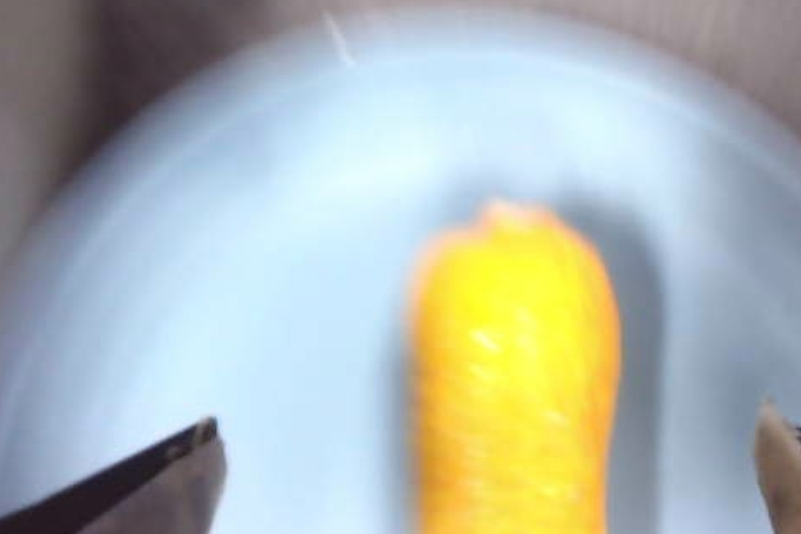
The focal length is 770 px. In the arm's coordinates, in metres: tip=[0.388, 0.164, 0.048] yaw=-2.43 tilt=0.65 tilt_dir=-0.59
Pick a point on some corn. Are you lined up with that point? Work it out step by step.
Corn: pixel (512, 481)
Going straight down, the gripper lands at: (495, 439)
Offset right in the image ≈ 0.003 m
Offset up in the image ≈ -0.007 m
Image right, in the arm's axes = (cos(yaw), sin(yaw)) = (cos(-2.43), sin(-2.43)) = (-0.757, -0.653)
Image up, in the arm's axes = (-sin(yaw), cos(yaw)) = (0.653, -0.757)
Move = offset right · image right + offset up · image up = 0.003 · (-0.757, -0.653) + (-0.007) · (0.653, -0.757) = (-0.007, 0.003) m
Target = tip + move = (0.388, 0.164) + (-0.007, 0.003) = (0.381, 0.167) m
Length of the move = √((-0.007)² + 0.003²) = 0.008 m
Lined up (within 0.02 m)? 0.008 < 0.02, so yes
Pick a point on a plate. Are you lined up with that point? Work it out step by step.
Plate: pixel (242, 275)
Going straight down, the gripper lands at: (495, 439)
Offset right in the image ≈ -0.065 m
Offset up in the image ≈ 0.039 m
Image right, in the arm's axes = (cos(yaw), sin(yaw)) = (cos(-2.43), sin(-2.43)) = (-0.757, -0.653)
Image up, in the arm's axes = (-sin(yaw), cos(yaw)) = (0.653, -0.757)
Move = offset right · image right + offset up · image up = -0.065 · (-0.757, -0.653) + 0.039 · (0.653, -0.757) = (0.075, 0.013) m
Target = tip + move = (0.388, 0.164) + (0.075, 0.013) = (0.463, 0.177) m
Length of the move = √(0.075² + 0.013²) = 0.076 m
Lined up (within 0.02 m)? 0.076 ≥ 0.02, so no
